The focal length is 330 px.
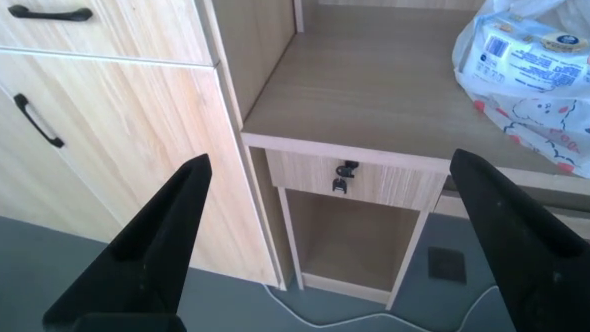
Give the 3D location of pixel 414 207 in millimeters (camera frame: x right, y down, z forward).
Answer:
(208, 73, 566)

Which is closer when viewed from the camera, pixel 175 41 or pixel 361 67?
pixel 175 41

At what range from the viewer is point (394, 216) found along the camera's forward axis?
40.34 inches

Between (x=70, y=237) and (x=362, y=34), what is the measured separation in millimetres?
1216

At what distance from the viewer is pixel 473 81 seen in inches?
20.29

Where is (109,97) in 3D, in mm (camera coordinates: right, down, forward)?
(-297, -109, 535)

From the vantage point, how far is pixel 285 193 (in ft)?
2.149

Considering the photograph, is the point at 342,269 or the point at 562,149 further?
the point at 342,269

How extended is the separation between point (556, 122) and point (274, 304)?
2.826ft

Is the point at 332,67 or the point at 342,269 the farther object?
the point at 342,269

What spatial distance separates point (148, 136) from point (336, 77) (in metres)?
0.349

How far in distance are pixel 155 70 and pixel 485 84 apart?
485 millimetres

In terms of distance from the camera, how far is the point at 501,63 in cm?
47.3

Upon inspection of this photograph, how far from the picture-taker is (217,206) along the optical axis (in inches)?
27.66

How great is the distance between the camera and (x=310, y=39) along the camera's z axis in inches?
26.90

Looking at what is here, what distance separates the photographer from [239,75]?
19.36 inches

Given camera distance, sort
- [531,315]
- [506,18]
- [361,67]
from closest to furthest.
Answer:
[531,315] → [506,18] → [361,67]

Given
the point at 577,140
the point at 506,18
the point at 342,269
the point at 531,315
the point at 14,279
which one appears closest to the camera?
the point at 531,315

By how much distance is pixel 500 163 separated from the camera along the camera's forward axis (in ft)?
1.447

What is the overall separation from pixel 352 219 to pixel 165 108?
69.3 centimetres

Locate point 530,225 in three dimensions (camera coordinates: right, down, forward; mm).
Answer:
(65, 16, 89)

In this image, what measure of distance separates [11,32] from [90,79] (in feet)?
0.378

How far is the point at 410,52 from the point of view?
0.629 meters
